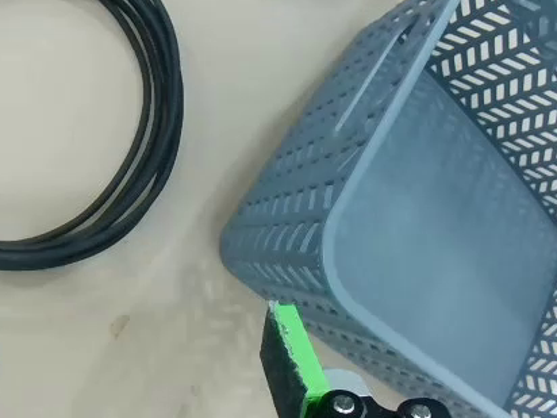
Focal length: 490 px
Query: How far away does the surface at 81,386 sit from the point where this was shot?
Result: Around 9.6 in
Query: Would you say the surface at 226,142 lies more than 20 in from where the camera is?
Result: No
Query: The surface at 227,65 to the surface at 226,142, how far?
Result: Around 1.7 in
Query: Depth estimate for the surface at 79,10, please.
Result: Around 10.6 in
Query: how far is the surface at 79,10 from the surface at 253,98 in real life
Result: Around 4.9 in
